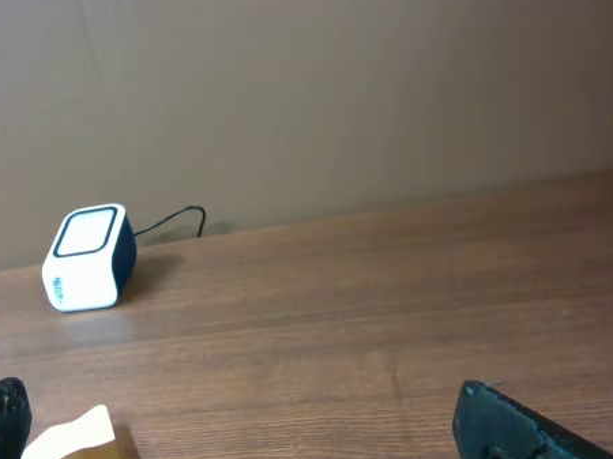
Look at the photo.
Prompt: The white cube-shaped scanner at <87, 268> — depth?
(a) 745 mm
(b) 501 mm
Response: (b)

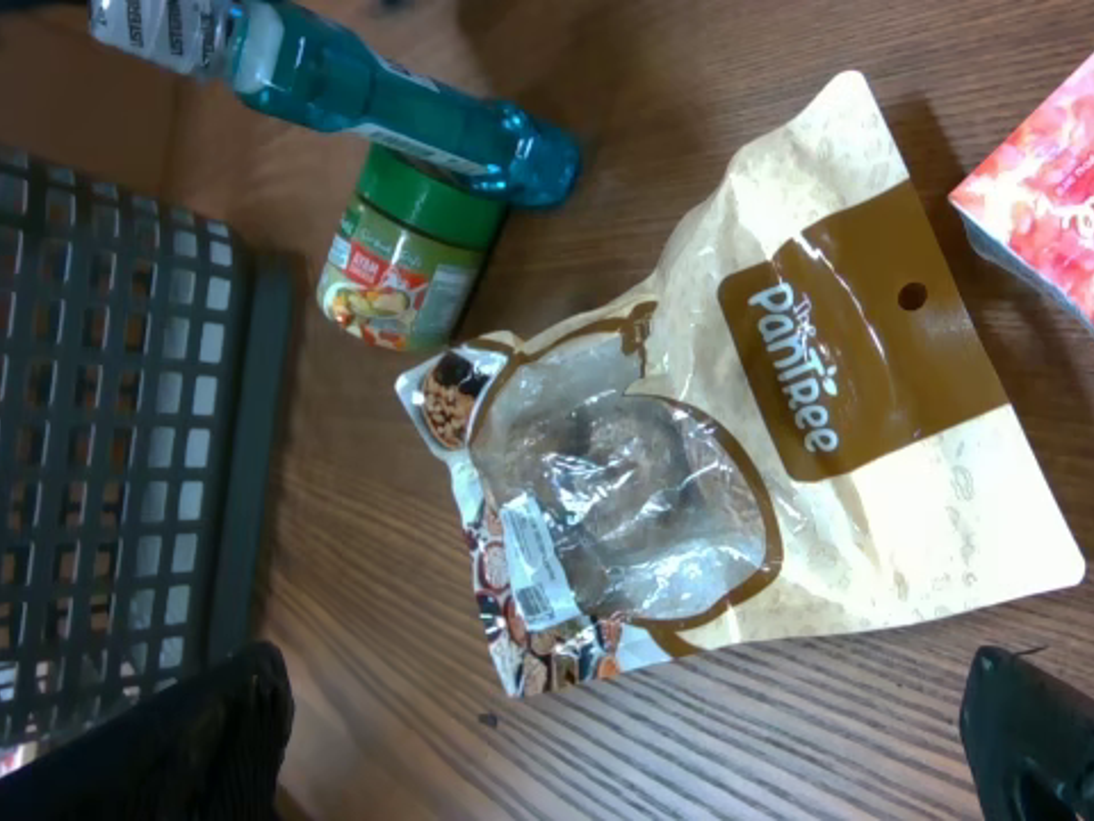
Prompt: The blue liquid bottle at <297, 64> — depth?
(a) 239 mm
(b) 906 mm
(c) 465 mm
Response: (a)

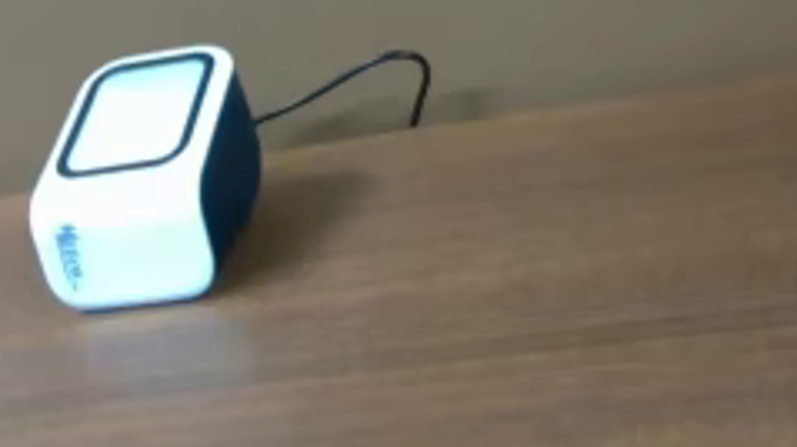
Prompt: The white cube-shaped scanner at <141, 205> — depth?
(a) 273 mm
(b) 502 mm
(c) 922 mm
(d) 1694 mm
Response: (b)

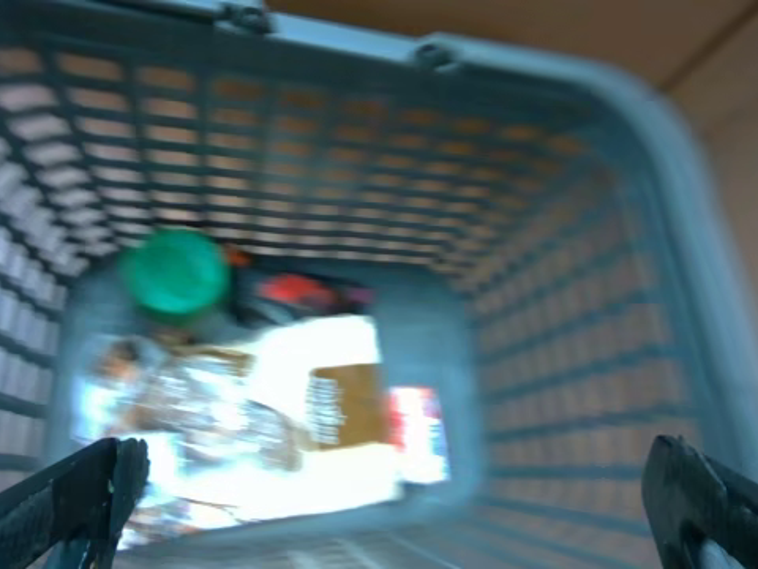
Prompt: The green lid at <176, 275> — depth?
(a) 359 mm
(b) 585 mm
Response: (a)

